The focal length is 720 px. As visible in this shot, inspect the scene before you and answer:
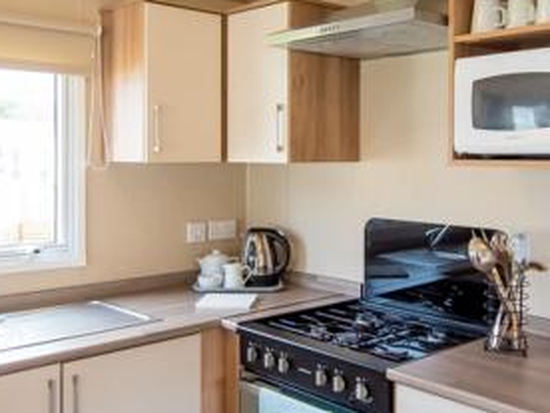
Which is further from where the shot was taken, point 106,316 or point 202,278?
point 202,278

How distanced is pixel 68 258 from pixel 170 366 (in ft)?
2.36

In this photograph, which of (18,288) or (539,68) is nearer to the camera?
(539,68)

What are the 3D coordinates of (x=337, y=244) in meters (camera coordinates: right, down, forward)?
(0.25, 0.16, 2.85)

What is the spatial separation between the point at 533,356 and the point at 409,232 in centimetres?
71

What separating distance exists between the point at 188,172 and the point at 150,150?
1.61 feet

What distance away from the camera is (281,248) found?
2.98 m

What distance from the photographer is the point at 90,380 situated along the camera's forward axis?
205 cm

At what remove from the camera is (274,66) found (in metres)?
2.58

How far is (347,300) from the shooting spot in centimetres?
269

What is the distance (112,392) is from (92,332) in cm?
21

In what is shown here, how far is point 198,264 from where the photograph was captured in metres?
3.05

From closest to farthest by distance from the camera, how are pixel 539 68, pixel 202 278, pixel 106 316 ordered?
pixel 539 68
pixel 106 316
pixel 202 278

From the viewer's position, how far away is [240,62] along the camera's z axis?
271 centimetres

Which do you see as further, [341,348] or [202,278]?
[202,278]

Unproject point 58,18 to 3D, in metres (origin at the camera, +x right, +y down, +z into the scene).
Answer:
(-0.77, -0.66, 2.63)

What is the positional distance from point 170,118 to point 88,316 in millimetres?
752

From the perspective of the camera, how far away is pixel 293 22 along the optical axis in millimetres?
2526

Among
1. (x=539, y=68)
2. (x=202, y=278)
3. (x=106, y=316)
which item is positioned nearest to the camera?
(x=539, y=68)

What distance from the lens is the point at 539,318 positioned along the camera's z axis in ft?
7.27

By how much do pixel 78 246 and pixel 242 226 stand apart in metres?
0.80

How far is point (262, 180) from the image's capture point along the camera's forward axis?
3.19m

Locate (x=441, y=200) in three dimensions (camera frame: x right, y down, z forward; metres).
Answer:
(0.58, -0.02, 2.48)
